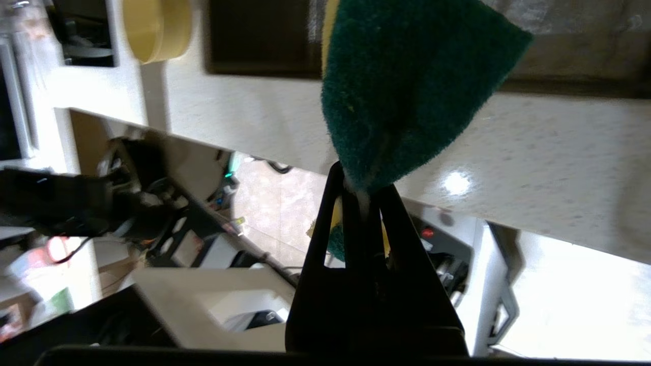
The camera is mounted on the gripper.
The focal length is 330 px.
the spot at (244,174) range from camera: 185 centimeters
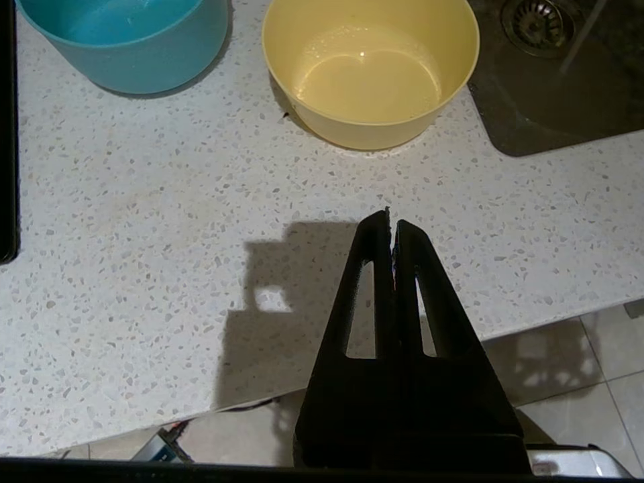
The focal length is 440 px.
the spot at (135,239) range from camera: 28 centimeters
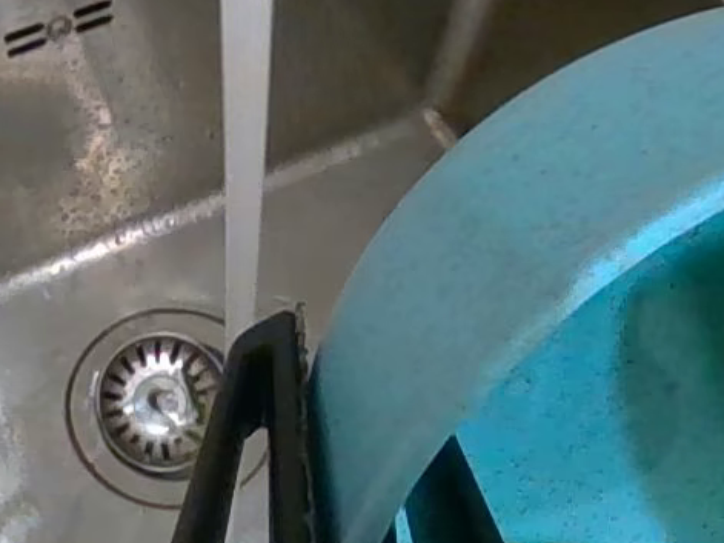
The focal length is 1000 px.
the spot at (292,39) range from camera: 53 centimeters
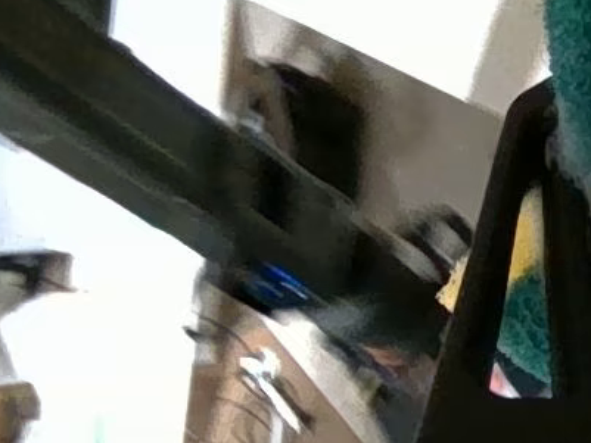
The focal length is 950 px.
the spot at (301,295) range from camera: 63 centimeters
